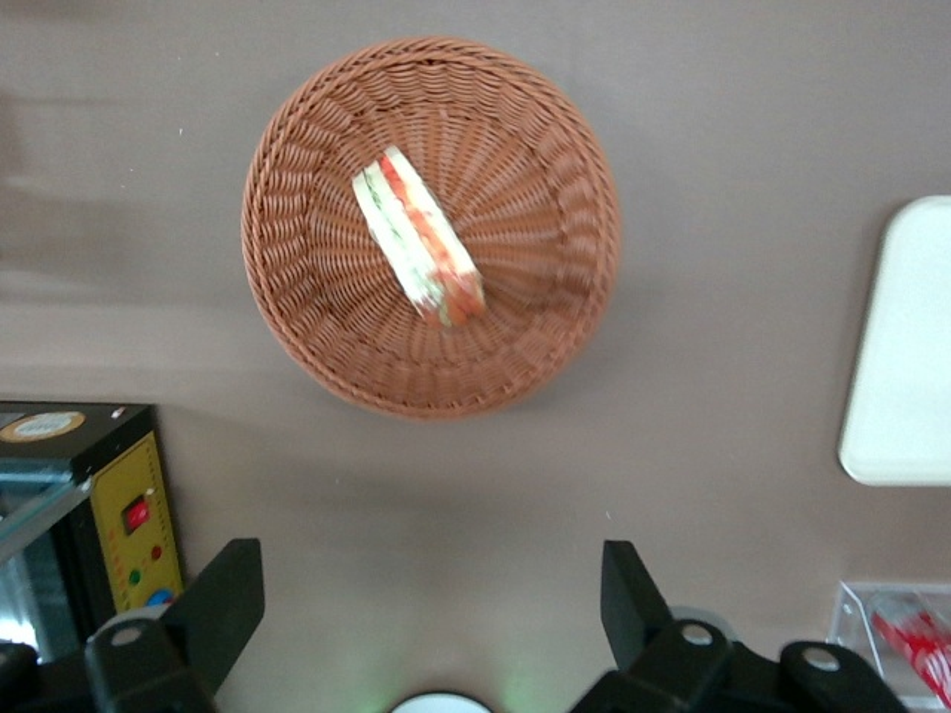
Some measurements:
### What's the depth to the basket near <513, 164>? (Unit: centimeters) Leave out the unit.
46.8

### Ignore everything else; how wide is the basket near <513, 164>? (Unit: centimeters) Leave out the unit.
29.1

